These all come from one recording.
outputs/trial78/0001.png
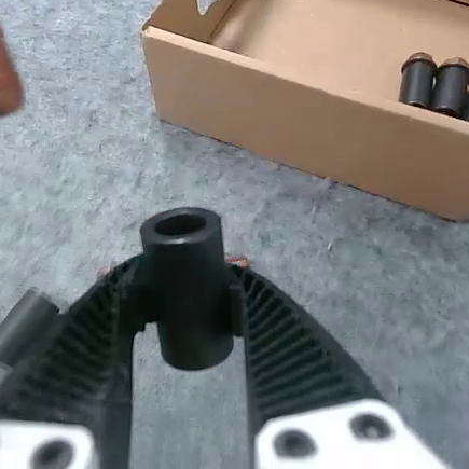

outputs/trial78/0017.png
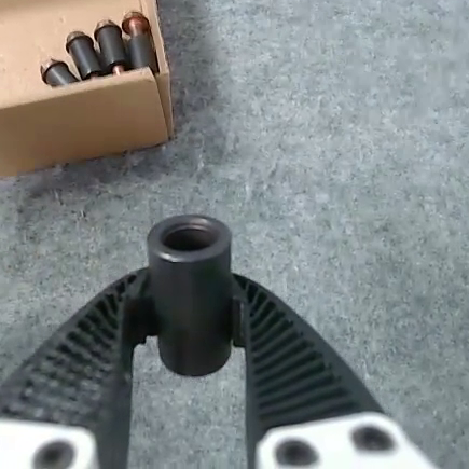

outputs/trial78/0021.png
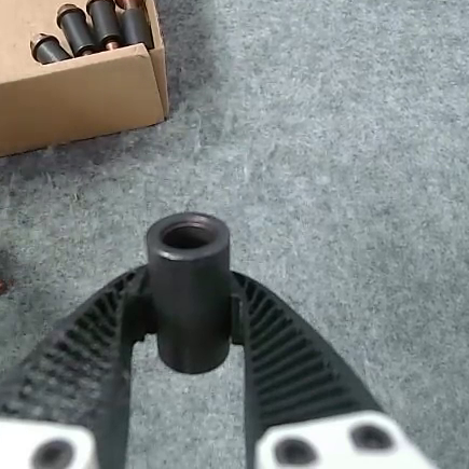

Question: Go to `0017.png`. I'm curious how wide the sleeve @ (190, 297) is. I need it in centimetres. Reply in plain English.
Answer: Roughly 1.9 centimetres.

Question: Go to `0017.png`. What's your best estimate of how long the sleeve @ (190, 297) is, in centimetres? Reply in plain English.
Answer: My estimate is 4.2 centimetres.

